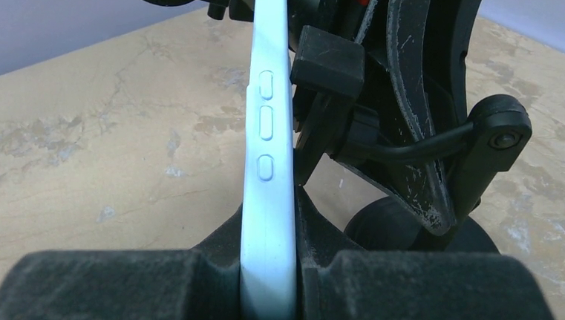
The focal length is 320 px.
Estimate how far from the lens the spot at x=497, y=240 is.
24.1 cm
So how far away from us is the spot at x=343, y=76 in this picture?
10.4 cm
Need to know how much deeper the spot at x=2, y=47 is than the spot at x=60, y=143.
10.9 cm
